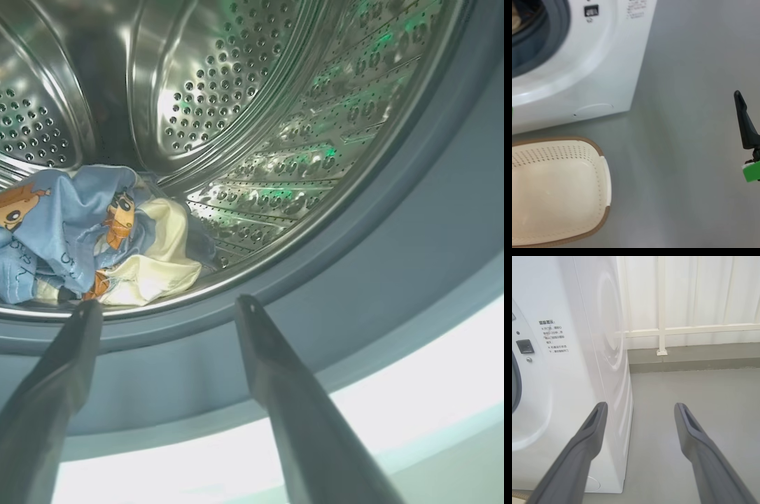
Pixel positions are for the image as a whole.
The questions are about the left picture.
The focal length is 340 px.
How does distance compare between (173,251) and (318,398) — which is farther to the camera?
(173,251)

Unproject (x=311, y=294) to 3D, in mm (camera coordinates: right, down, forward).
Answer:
(29, 22, 185)

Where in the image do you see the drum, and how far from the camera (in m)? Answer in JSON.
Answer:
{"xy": [221, 106], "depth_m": 0.414}

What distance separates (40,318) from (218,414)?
12.1cm

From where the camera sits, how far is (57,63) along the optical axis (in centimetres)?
32.3

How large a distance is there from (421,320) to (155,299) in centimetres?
14.4

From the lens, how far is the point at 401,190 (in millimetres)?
165

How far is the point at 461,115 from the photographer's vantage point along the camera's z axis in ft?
0.47

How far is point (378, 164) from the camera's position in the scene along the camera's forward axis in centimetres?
17.9

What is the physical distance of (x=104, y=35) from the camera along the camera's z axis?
0.33m

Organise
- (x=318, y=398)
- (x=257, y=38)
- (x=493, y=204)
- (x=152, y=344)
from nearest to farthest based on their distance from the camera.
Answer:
(x=318, y=398)
(x=493, y=204)
(x=152, y=344)
(x=257, y=38)

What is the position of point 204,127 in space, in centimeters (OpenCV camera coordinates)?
(-5.9, -15.7, 42.4)

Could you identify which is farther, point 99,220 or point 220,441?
point 99,220

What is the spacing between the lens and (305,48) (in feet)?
1.26

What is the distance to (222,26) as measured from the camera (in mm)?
358

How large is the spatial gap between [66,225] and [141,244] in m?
0.05

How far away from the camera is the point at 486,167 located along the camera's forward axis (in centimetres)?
13.5

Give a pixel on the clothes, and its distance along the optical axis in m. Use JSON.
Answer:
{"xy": [80, 234], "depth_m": 0.200}

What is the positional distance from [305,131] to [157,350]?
0.28 meters
